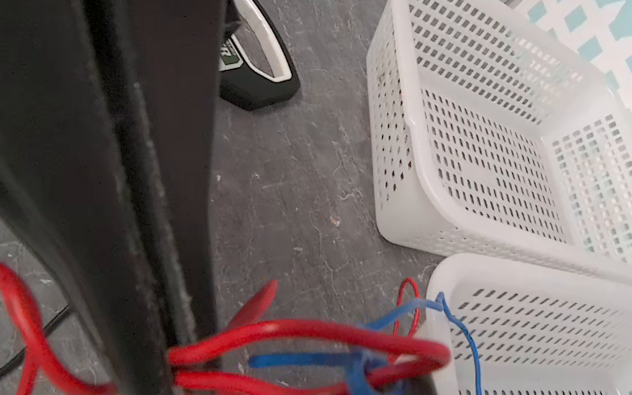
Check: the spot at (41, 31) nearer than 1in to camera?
No
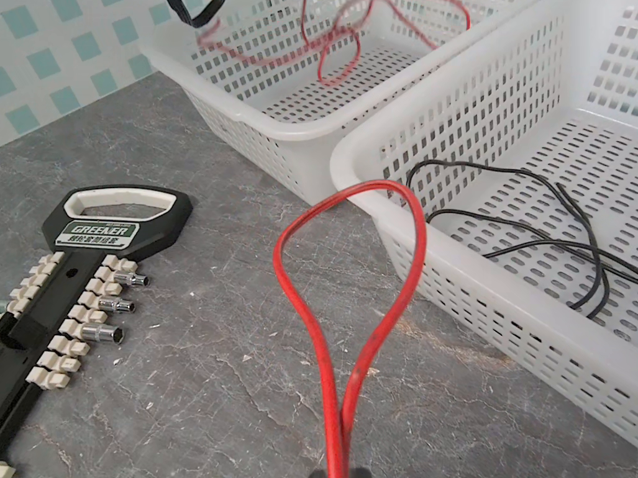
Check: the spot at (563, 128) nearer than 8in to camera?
No
